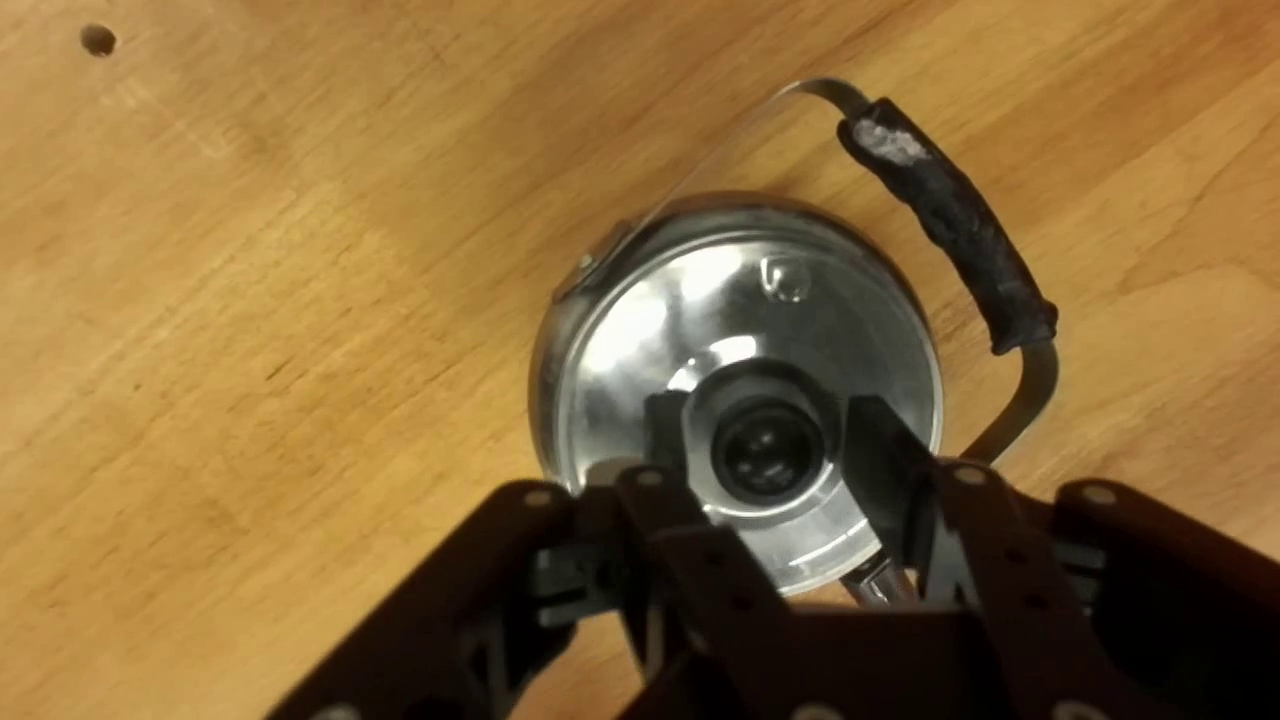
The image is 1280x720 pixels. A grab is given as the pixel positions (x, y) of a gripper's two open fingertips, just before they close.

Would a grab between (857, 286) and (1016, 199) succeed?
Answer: Yes

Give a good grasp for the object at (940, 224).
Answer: [[870, 265], [979, 180]]

